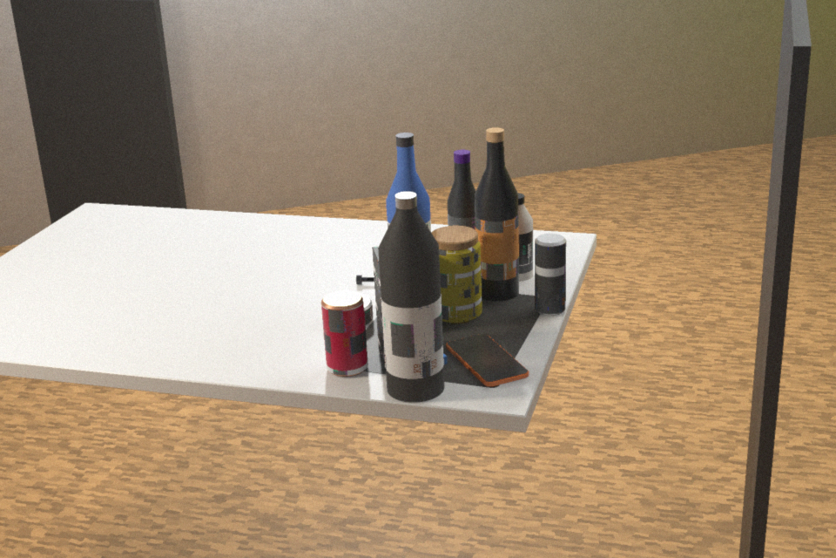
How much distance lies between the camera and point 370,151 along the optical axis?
4.773 meters

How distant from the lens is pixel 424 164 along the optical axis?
4861mm

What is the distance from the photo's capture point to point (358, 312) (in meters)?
1.752

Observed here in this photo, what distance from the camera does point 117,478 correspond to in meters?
2.941

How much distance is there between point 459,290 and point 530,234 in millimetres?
233

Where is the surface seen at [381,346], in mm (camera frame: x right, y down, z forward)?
(-57, 107, 1817)

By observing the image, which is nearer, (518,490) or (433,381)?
(433,381)

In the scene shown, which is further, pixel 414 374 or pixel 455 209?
pixel 455 209

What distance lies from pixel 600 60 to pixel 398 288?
3497 mm

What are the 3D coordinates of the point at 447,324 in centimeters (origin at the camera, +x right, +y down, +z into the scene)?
(5.0, 7.8, 194.3)

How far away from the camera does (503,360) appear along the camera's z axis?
70.76 inches

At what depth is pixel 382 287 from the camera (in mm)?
1658

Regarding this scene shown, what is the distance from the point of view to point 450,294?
1.916m

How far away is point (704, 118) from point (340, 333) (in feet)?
12.329

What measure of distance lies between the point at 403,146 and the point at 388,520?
3.698 feet

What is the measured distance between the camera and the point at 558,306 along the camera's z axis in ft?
6.392

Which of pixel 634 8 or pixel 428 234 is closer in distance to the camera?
pixel 428 234

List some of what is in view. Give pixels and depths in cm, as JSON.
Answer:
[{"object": "can", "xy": [344, 333], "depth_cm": 175.3}, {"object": "jar", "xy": [459, 274], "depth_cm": 190.1}]
